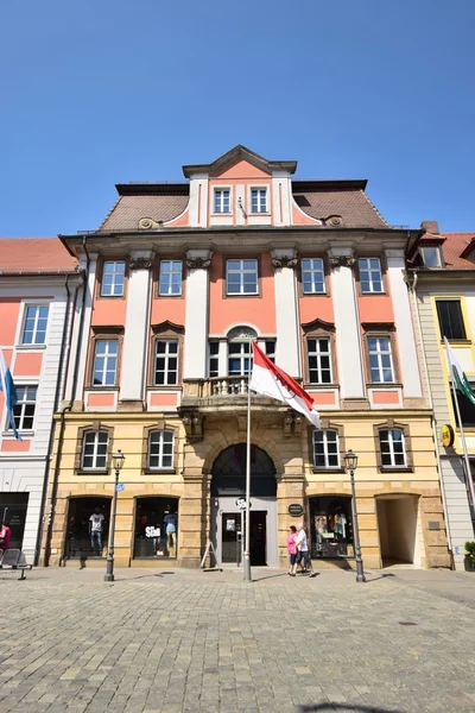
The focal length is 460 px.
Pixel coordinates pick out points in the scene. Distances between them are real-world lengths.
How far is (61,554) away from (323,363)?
577 inches

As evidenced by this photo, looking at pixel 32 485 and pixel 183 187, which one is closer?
pixel 32 485

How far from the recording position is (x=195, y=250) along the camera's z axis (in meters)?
24.3

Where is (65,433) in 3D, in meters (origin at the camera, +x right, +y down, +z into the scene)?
(-7.99, 3.57, 21.64)

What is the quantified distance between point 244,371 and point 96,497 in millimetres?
8815

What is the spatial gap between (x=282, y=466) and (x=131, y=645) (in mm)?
13399

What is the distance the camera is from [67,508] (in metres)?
20.7

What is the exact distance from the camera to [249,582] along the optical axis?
50.7ft

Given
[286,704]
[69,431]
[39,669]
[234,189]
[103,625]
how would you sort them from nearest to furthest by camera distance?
[286,704], [39,669], [103,625], [69,431], [234,189]

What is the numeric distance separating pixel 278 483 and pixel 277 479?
16cm

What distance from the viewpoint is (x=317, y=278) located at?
2420 cm

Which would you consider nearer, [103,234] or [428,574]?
[428,574]

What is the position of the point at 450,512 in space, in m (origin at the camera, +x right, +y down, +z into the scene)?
(9.18, 6.73, 20.02)

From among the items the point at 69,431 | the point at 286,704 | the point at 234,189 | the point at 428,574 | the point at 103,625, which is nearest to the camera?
the point at 286,704

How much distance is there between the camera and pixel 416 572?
742 inches

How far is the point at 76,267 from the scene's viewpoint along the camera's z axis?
981 inches

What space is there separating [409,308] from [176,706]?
21240 millimetres

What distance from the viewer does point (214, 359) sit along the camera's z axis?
22.7 meters

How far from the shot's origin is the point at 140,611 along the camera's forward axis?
35.1ft

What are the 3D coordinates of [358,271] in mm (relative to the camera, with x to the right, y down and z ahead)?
(6303, -4440, 24297)

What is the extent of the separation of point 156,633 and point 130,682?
2.65 m

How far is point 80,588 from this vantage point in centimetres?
1411

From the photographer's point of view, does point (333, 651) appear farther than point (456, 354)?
No
